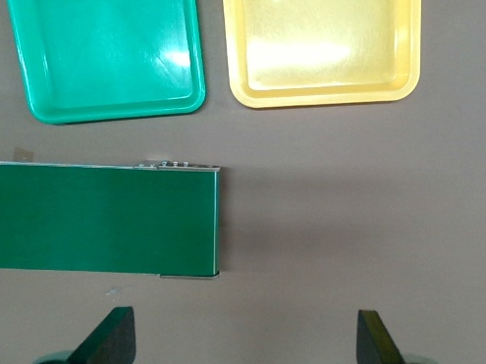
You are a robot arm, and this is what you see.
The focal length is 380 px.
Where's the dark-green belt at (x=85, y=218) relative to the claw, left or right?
The dark-green belt at (x=85, y=218)? left.

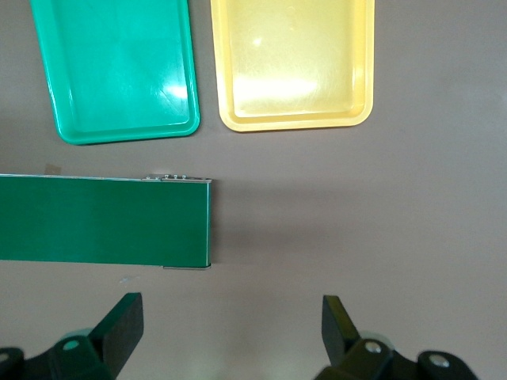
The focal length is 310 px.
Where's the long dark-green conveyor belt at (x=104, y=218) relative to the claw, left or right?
The long dark-green conveyor belt at (x=104, y=218)? left.

